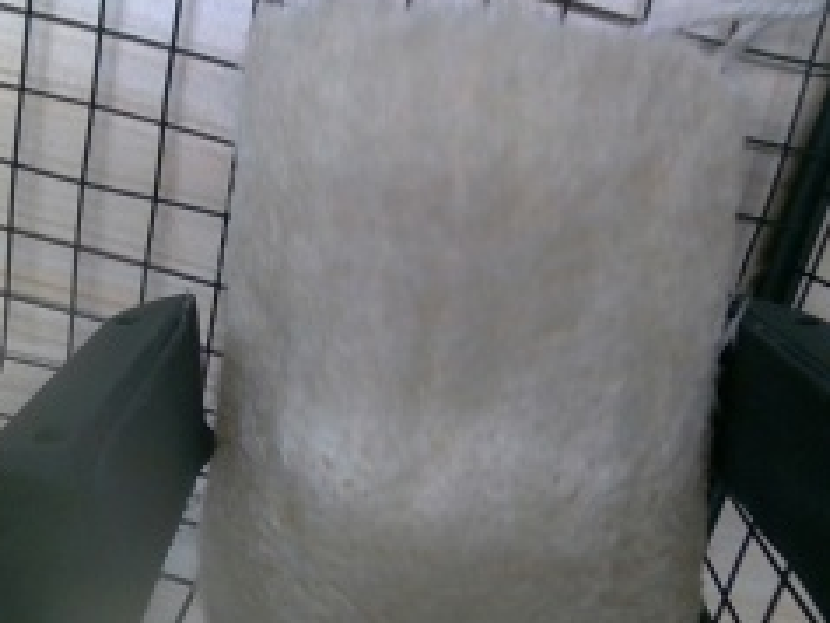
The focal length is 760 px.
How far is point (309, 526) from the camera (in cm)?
6.9
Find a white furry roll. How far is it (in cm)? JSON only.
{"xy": [471, 281], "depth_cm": 6.5}
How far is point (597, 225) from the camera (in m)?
0.065
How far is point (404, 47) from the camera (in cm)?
6.4
